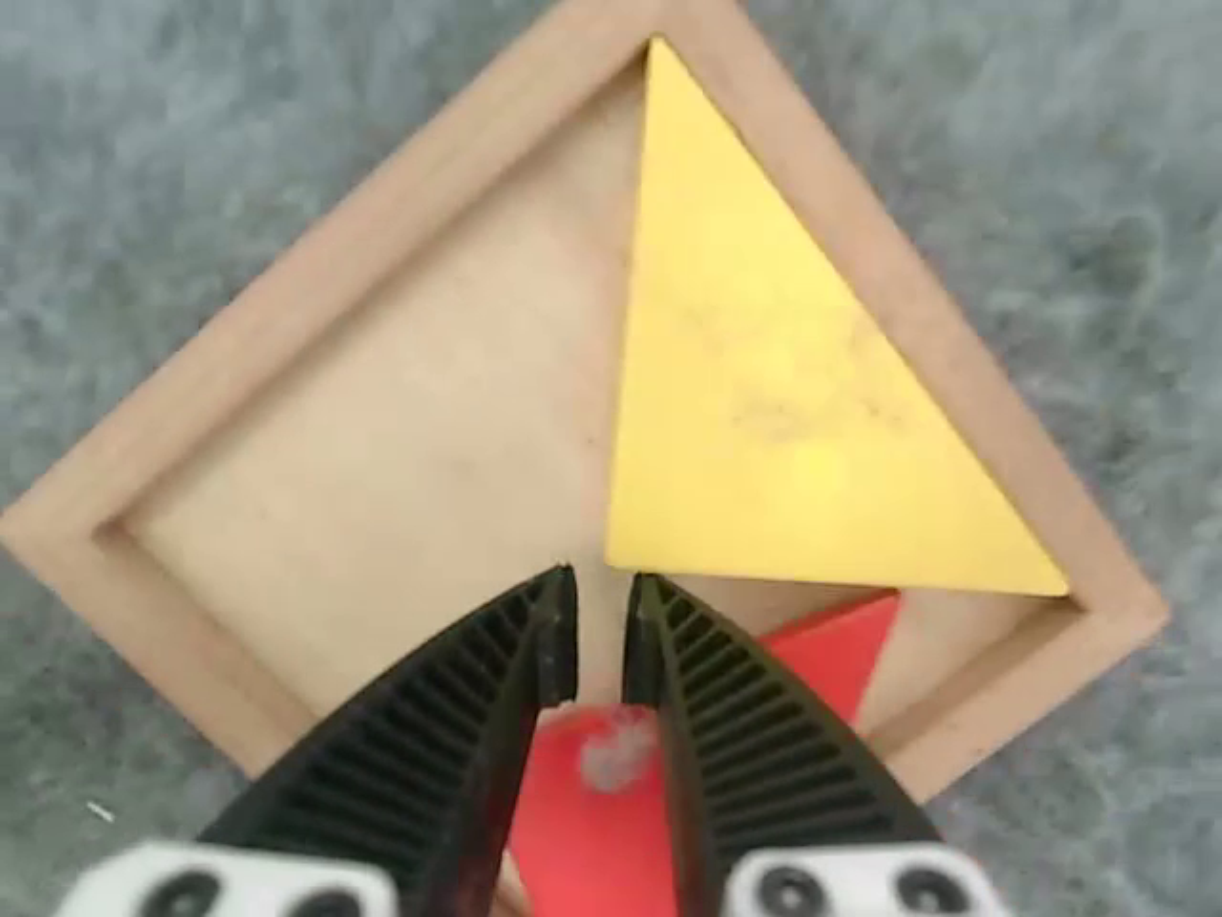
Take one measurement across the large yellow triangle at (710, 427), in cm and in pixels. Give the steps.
Real span ≈ 4.4 cm
Edges: (610, 502), (866, 312)
Span in pixels = √((866 - 610)² + (502 - 312)²) = 319 px
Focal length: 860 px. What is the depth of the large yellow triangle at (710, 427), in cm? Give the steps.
Distance from the camera = focal length · real span / span in pixels = 860 · 4.4 / 319 = 11.9 cm
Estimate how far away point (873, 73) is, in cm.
11.8
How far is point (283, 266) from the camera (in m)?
0.114
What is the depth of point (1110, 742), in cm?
14.3
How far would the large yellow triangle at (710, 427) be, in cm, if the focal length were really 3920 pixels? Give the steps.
Distance from the camera = focal length · real span / span in pixels = 3920 · 4.4 / 319 = 54.1 cm
